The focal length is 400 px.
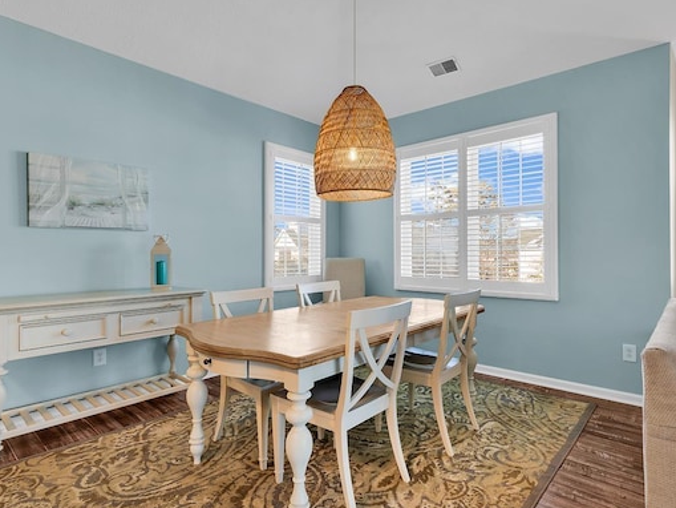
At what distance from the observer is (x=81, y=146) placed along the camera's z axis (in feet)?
9.76

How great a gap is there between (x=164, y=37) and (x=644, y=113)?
3546 millimetres

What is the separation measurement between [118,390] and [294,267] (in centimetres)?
196

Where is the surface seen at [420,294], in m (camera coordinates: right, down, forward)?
(0.87, 0.43, 4.15)

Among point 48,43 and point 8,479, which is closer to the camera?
point 8,479

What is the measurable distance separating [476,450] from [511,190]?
225 cm

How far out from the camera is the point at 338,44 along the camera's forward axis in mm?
3004

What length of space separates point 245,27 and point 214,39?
11.5 inches

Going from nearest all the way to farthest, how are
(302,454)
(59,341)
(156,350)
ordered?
(302,454) → (59,341) → (156,350)

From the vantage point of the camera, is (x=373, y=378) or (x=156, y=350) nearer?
(x=373, y=378)

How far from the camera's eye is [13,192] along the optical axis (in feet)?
8.90

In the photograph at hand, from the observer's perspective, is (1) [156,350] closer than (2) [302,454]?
No

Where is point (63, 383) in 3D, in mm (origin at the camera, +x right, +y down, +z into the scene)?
(-1932, 916, 2910)

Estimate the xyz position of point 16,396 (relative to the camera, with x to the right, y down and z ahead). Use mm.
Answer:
(-2108, 942, 2730)

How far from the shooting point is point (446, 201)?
397 centimetres

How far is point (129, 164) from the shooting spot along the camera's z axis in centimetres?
321

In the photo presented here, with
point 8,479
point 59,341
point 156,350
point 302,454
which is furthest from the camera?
point 156,350

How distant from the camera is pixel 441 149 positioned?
398 centimetres

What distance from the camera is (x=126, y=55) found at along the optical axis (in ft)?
10.3

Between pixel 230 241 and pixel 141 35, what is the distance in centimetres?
174

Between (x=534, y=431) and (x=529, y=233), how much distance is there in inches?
66.0

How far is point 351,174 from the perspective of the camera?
2214mm

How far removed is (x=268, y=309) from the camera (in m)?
2.85
